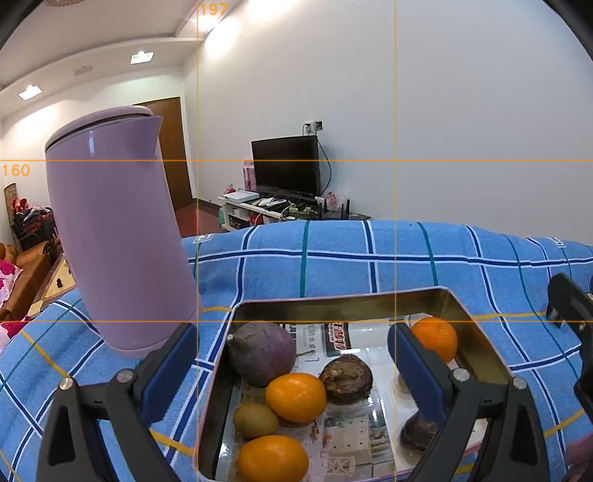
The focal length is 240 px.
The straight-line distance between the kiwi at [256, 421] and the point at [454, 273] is 26 centimeters.
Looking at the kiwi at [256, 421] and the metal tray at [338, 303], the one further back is the metal tray.
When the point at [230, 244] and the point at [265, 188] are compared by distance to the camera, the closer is the point at [230, 244].
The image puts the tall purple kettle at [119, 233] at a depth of 15 centimeters.
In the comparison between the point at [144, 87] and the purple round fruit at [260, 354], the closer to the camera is the purple round fruit at [260, 354].
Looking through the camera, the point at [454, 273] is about 24 centimeters away.
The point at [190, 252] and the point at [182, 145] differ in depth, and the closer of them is the point at [190, 252].
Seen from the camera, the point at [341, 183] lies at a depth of 164 centimeters.
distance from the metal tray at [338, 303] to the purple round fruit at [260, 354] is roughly 8 centimeters
